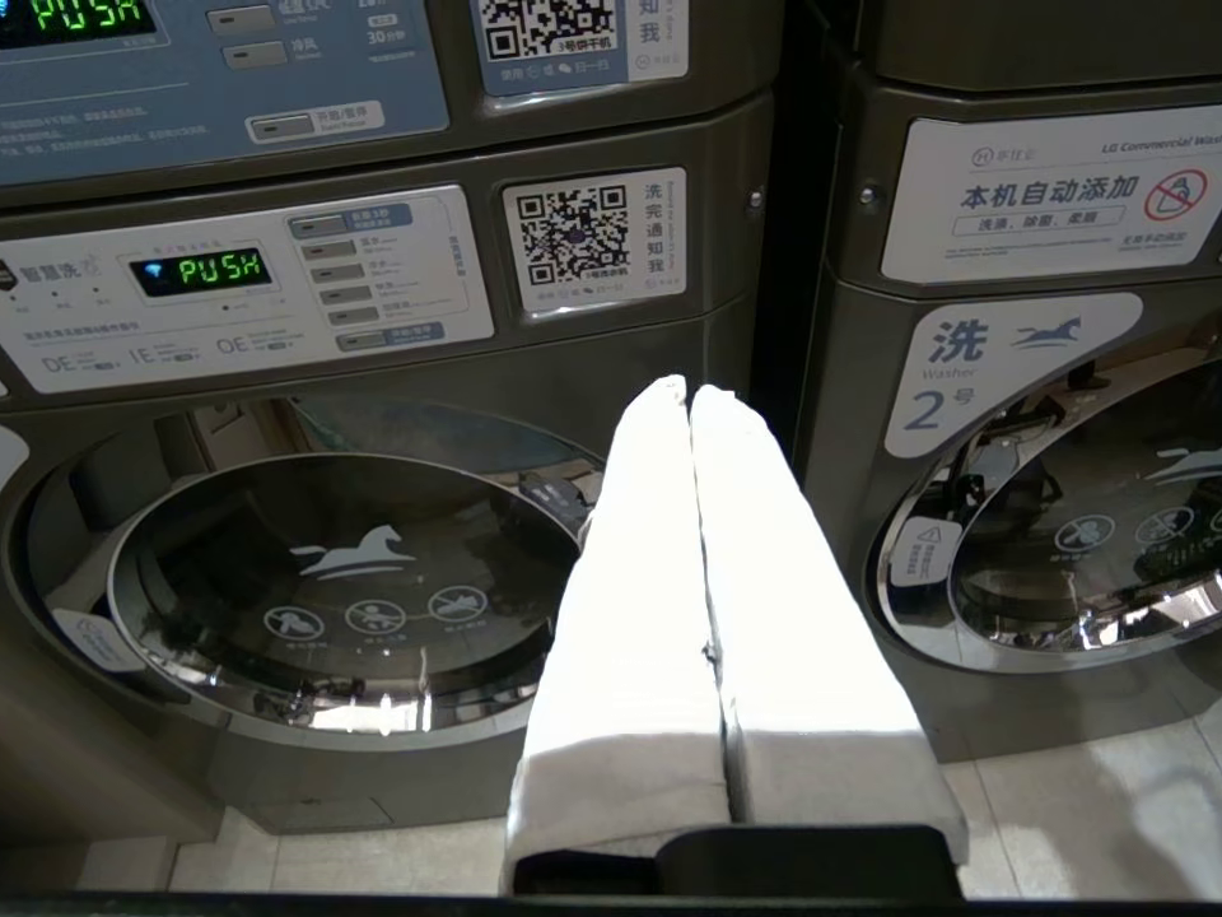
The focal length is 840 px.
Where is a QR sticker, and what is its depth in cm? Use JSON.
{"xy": [574, 220], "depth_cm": 46.5}
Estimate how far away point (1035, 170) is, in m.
0.462
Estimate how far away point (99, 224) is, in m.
0.424
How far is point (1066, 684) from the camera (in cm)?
100.2
